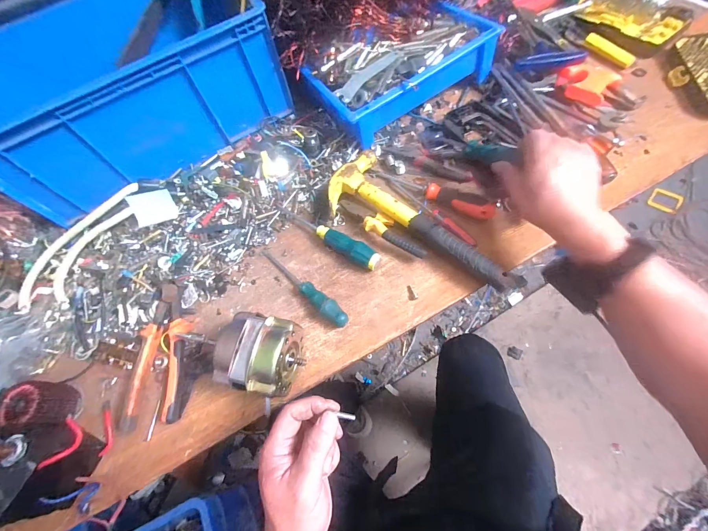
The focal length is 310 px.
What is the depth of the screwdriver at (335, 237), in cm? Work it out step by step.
Edge pixels: (277, 207), (376, 266)
Real size across the line of sight ≈ 17.6 cm
Size in the image = √((376 − 277)² + (266 − 207)²) = 115 px
Distance = focal length × real size ÷ size in the image = 310 × 17.6 ÷ 115 = 47.4 cm
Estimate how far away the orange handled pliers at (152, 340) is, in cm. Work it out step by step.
Edge pixels: (169, 283), (130, 431)
Real size across the line of sight ≈ 20.8 cm
Size in the image = √((169 − 130)² + (431 − 283)²) = 153 px
Distance = focal length × real size ÷ size in the image = 310 × 20.8 ÷ 153 = 42.1 cm
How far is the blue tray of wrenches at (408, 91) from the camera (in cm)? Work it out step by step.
Edge pixels: (329, 114), (491, 20)
Real size across the line of sight ≈ 33.7 cm
Size in the image = √((491 − 329)² + (114 − 20)²) = 187 px
Distance = focal length × real size ÷ size in the image = 310 × 33.7 ÷ 187 = 55.9 cm
